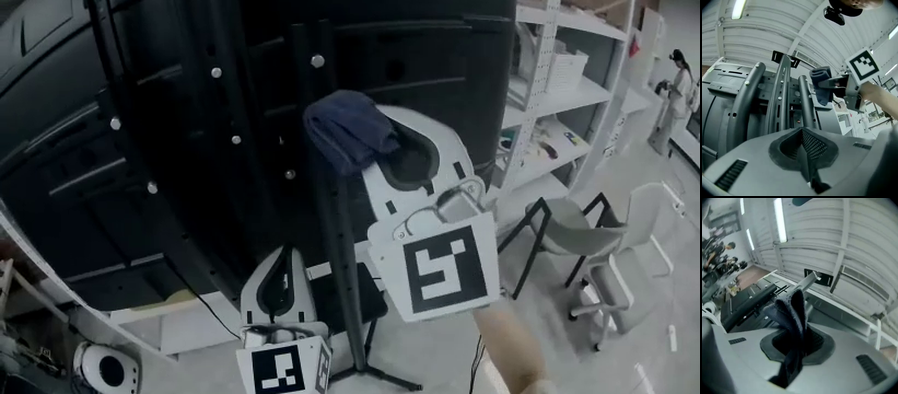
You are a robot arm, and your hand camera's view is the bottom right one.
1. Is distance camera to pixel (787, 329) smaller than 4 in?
Yes.
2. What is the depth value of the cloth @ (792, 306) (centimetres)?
7.4
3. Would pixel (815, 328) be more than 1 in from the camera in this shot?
Yes.
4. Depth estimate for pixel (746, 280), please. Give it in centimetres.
227.8
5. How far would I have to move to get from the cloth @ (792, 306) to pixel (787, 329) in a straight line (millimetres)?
35
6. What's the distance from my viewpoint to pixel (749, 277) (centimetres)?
237.4
